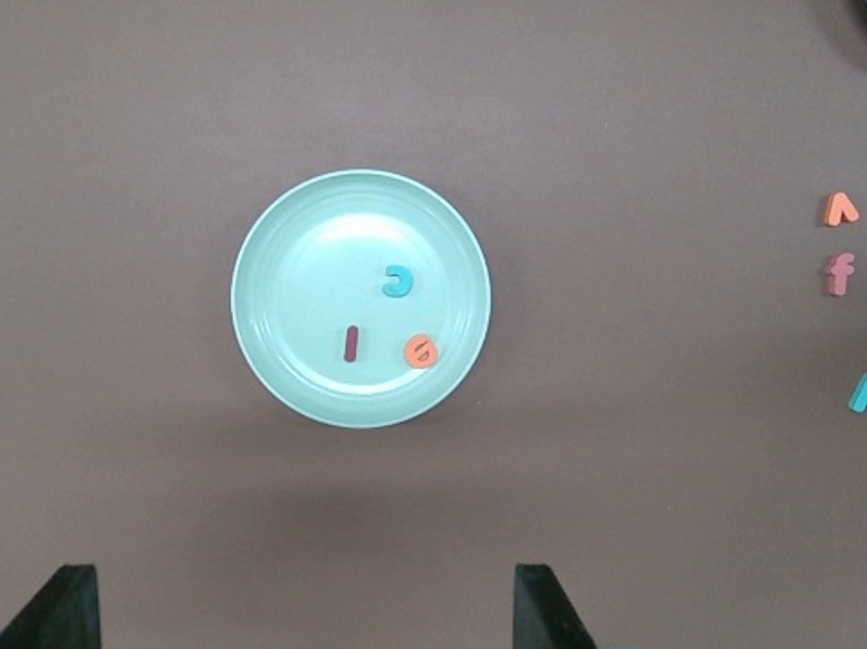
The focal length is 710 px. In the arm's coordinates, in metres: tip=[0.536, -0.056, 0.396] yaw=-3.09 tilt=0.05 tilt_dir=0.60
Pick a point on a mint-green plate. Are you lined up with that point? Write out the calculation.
Mint-green plate: at (317, 255)
Going straight down, the gripper lands at: (363, 334)
Offset right in the image ≈ -0.035 m
Offset up in the image ≈ 0.062 m
Image right, in the arm's axes = (cos(yaw), sin(yaw)) = (cos(-3.09), sin(-3.09)) = (-0.999, -0.052)
Image up, in the arm's axes = (-sin(yaw), cos(yaw)) = (0.052, -0.999)
Move = offset right * image right + offset up * image up = -0.035 * (-0.999, -0.052) + 0.062 * (0.052, -0.999) = (0.038, -0.060) m
Goal = tip + move = (0.536, -0.056) + (0.038, -0.060) = (0.574, -0.116) m
Distance to move = sqrt(0.038^2 + (-0.060)^2) = 0.071 m
Lined up (within 0.02 m)? 0.071 >= 0.02, so no
